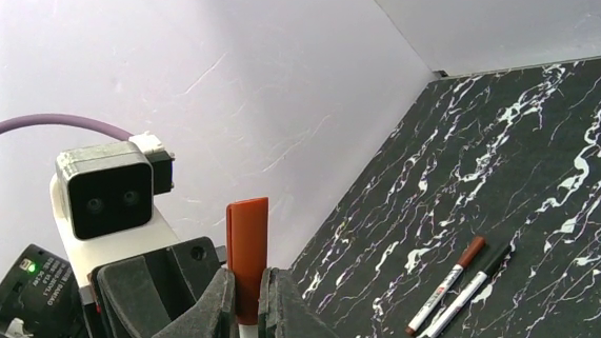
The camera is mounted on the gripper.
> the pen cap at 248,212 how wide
roughly 1.2 centimetres
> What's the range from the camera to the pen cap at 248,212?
About 14.1 centimetres.
